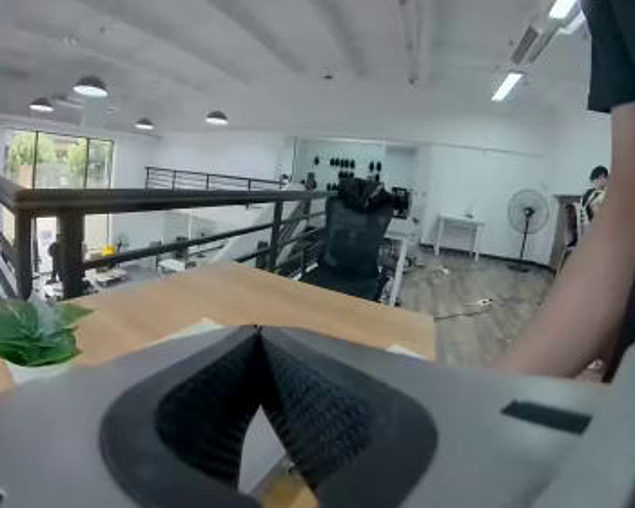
Question: How far from the camera would you say point 454,15 is in feet?
Answer: around 9.0 ft

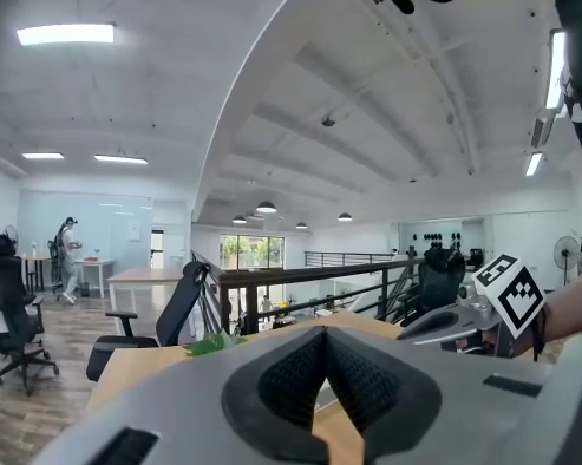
Question: How far from the camera would you say point 424,120 is in feet?
Answer: around 8.4 ft

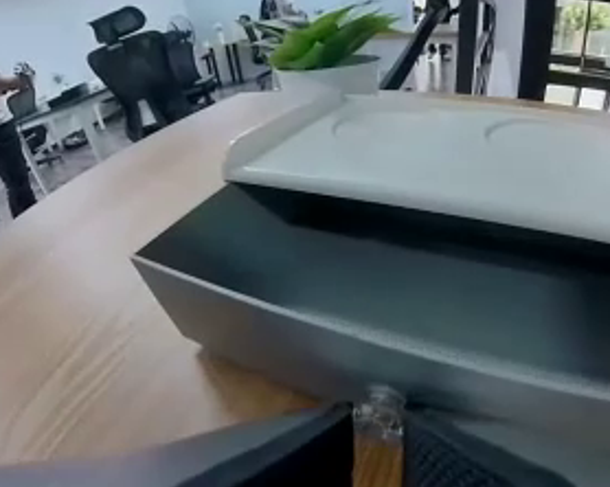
Question: How far from the camera would you say point 227,29 is in feet?
Answer: around 16.2 ft

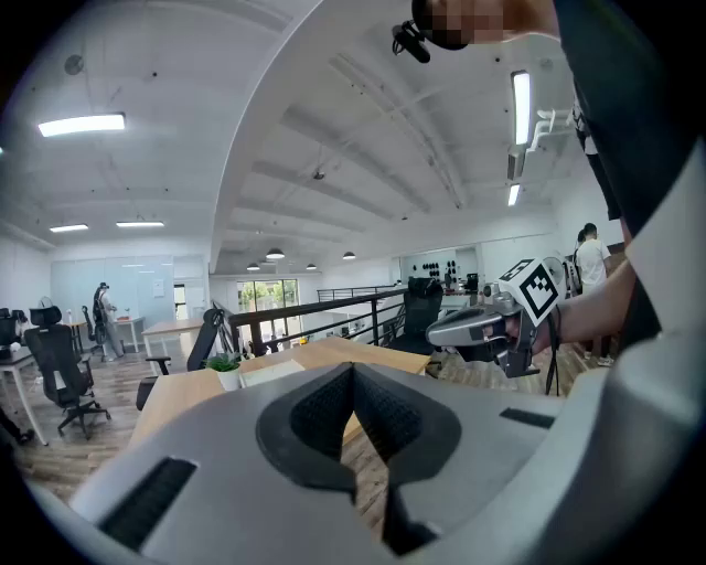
Question: How far from the camera would you say point 318,201 is in feet?
Answer: around 14.7 ft

